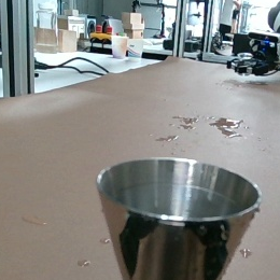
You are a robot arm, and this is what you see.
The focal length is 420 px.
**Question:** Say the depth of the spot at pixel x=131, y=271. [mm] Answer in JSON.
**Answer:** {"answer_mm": 111}

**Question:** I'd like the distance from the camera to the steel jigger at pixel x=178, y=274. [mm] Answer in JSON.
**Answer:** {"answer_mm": 104}

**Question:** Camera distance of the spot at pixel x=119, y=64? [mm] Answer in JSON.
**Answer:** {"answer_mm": 1635}

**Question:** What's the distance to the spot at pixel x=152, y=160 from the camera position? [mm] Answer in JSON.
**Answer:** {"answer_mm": 137}

